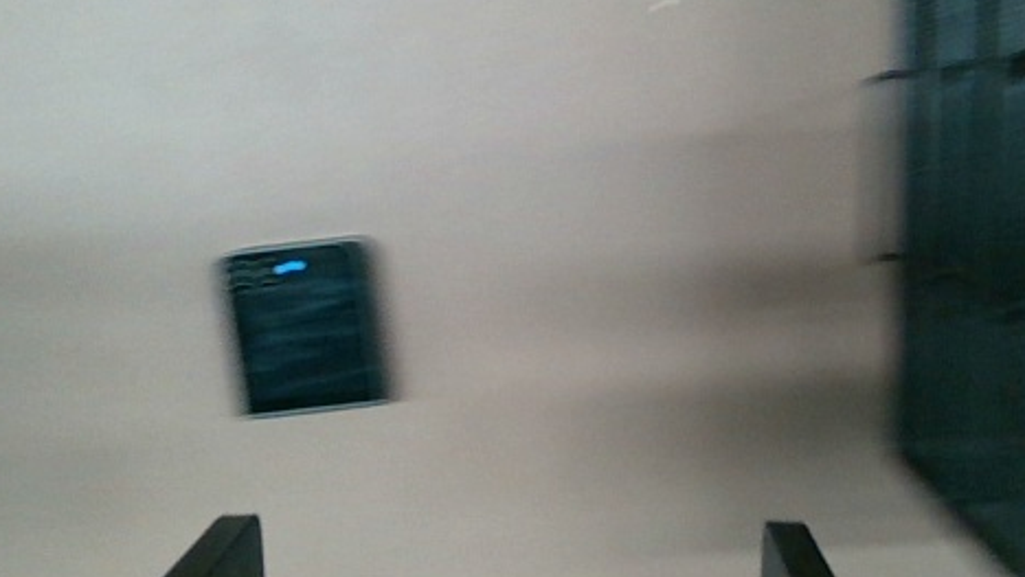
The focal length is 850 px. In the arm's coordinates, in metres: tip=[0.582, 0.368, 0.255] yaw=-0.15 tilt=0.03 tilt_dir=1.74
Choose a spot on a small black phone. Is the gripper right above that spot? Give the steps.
Small black phone: pixel (308, 330)
Spot straight below the gripper: (554, 307)
Gap right in the picture ≈ -0.123 m
Gap up in the picture ≈ -0.010 m
Picture right, in the arm's axes = (cos(yaw), sin(yaw)) = (cos(-0.15), sin(-0.15)) = (0.989, -0.149)
Picture up, in the arm's axes = (-sin(yaw), cos(yaw)) = (0.149, 0.989)
Move = gap right · picture right + gap up · picture up = -0.123 · (0.989, -0.149) + (-0.010) · (0.149, 0.989) = (-0.123, 0.008) m
New position = tip + move = (0.582, 0.368) + (-0.123, 0.008) = (0.459, 0.376) m
Distance to move = √((-0.123)² + 0.008²) = 0.123 m
Lined up (within 0.02 m)? 0.123 ≥ 0.02, so no
